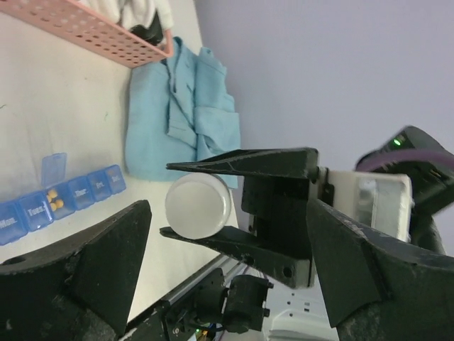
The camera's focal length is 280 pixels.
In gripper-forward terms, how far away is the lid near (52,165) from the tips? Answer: 11.7 centimetres or so.
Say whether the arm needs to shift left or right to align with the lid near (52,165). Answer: For the lid near (52,165), it's left.
